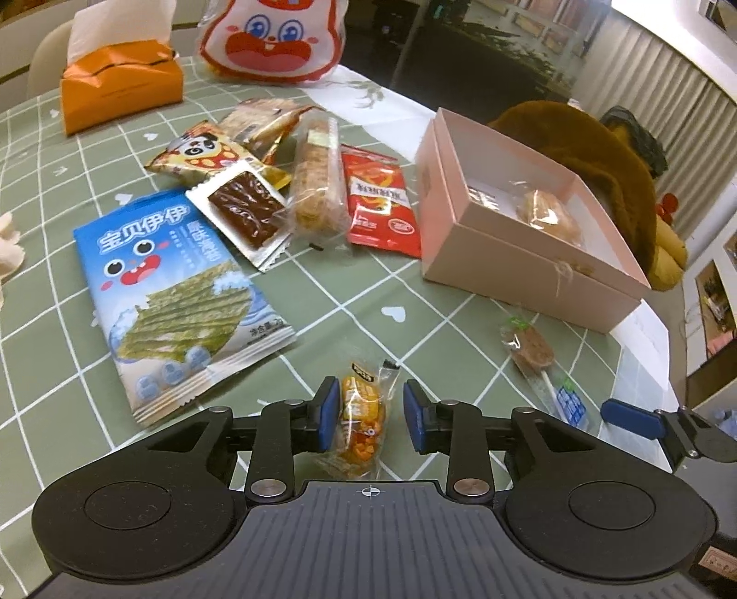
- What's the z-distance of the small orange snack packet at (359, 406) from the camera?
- The range from the camera to the small orange snack packet at (359, 406) is 5.2 in.
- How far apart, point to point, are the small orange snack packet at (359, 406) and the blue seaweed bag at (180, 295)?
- Measured point to point, the small orange snack packet at (359, 406) and the blue seaweed bag at (180, 295) are 4.3 in apart.
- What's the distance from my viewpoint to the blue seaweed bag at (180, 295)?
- The camera is separated from the blue seaweed bag at (180, 295) by 6.3 in.
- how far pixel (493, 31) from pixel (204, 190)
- A straight line from pixel (493, 31) to pixel (204, 190) would be 89.4 in long.
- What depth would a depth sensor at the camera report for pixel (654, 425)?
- The camera's distance to pixel (654, 425) comes out to 6.5 in.
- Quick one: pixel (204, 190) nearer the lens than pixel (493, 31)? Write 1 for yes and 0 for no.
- 1
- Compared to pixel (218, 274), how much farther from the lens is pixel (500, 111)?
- Seen from the camera, pixel (500, 111) lies further off than pixel (218, 274) by about 59.7 in.
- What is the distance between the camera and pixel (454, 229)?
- The picture puts pixel (454, 229) at a depth of 8.1 in.
